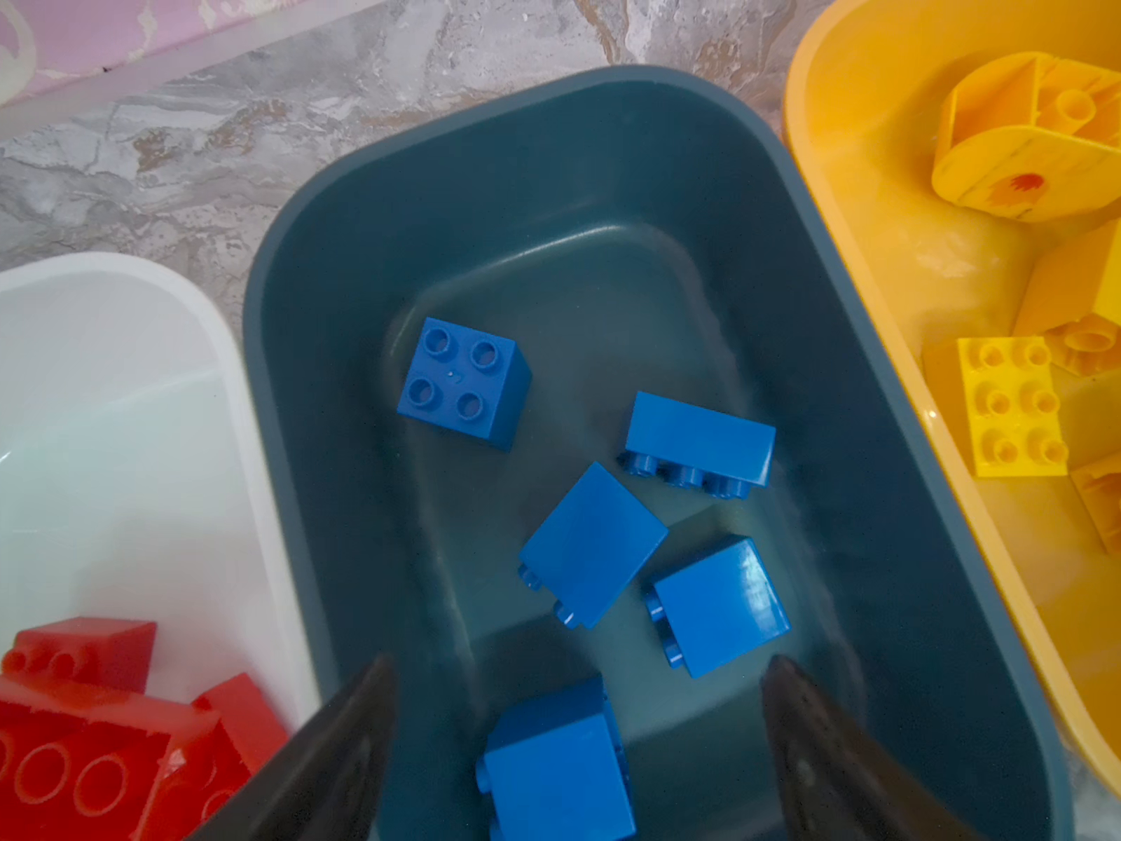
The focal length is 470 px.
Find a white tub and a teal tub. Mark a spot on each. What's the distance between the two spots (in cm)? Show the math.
White tub: pixel (94, 291), depth ≈ 14.0 cm
Teal tub: pixel (567, 95), depth ≈ 14.3 cm
Difference across the image ≈ 15.1 cm
Depth difference = 14.3 - 14.0 = 0.3 cm
Distance = √(difference across the image² + depth difference²) = √(15.1² + 0.3²) = 15.1 cm
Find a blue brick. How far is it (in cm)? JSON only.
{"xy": [557, 757], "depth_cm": 14.2}
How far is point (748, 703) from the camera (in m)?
0.173
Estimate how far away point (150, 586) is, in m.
0.179
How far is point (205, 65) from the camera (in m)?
0.222
